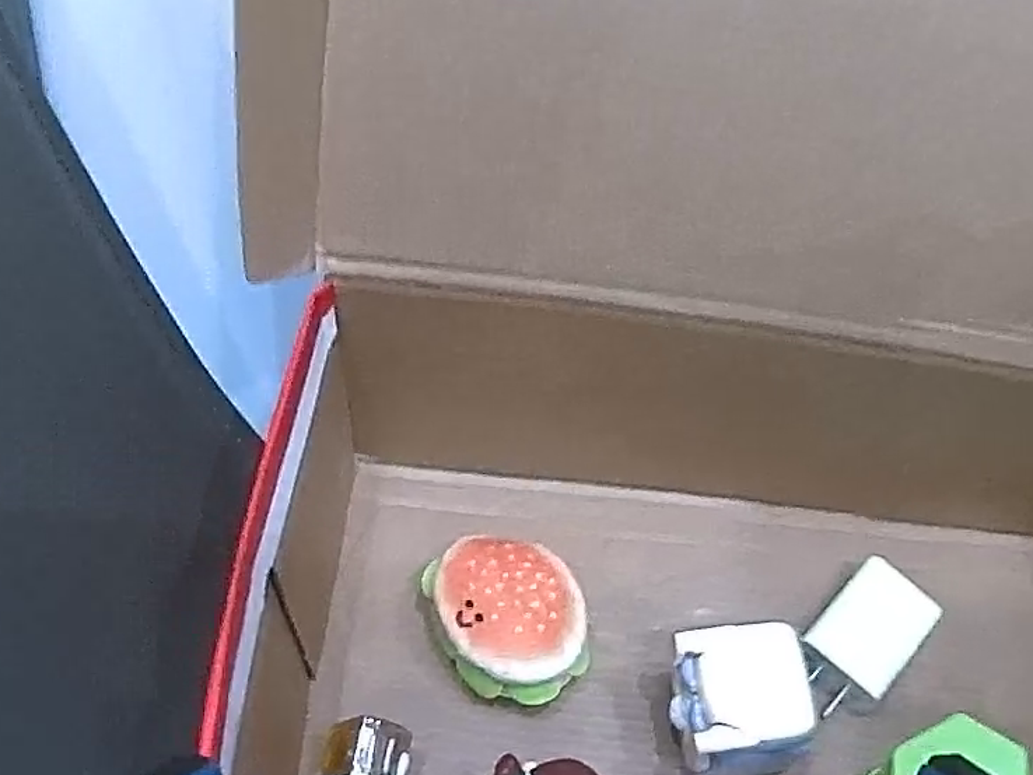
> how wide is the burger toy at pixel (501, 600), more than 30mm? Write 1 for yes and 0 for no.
1
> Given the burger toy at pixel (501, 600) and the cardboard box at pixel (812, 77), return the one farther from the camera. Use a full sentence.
Seen from the camera, of the burger toy at pixel (501, 600) and the cardboard box at pixel (812, 77) the further one is the burger toy.
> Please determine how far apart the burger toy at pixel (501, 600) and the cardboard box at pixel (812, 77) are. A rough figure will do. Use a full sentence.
The vector from the burger toy at pixel (501, 600) to the cardboard box at pixel (812, 77) has a length of 195mm.
